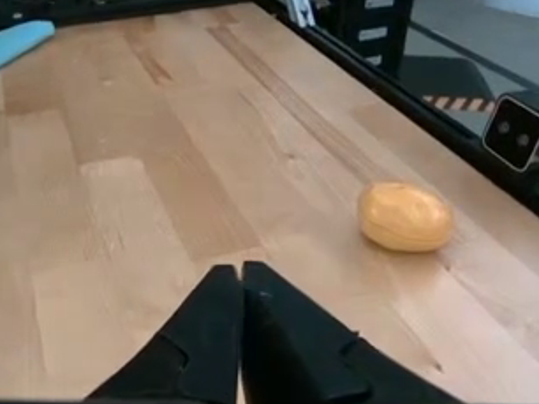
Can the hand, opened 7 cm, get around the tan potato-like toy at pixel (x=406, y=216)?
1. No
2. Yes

2

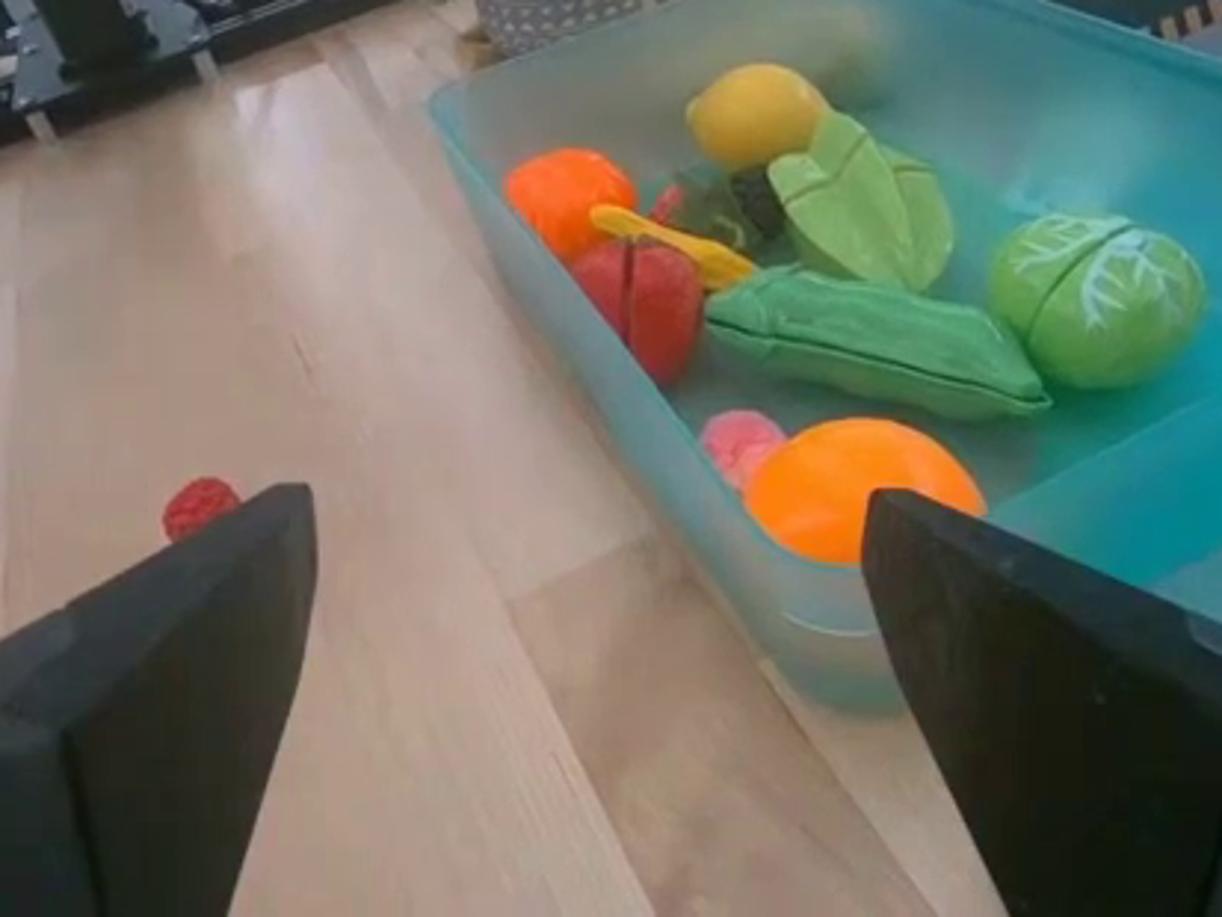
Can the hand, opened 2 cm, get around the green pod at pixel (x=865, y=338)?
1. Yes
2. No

2

